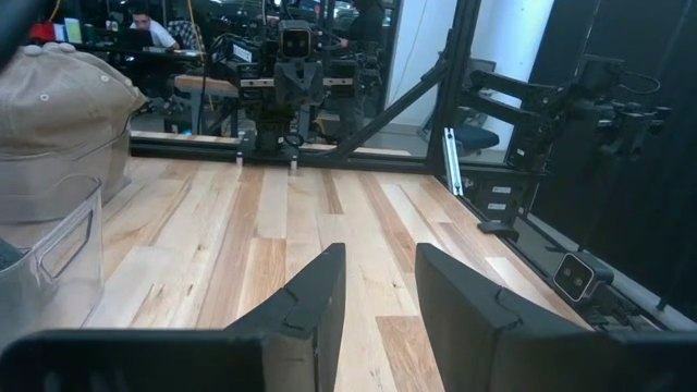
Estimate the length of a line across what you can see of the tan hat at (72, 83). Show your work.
Actual size ≈ 13.2 cm
Edge pixels: (72, 46), (72, 149)
Size in pixels = 149 − 46 = 103 px
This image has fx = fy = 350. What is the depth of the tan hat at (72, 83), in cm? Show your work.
Depth = focal length × actual size / size in pixels = 350 × 13.2 / 103 = 44.9 cm
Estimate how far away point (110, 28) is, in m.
3.53
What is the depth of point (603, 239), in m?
2.11
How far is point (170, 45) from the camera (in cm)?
354.5
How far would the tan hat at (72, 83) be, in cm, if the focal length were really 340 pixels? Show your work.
Depth = focal length × actual size / size in pixels = 340 × 13.2 / 103 = 43.6 cm
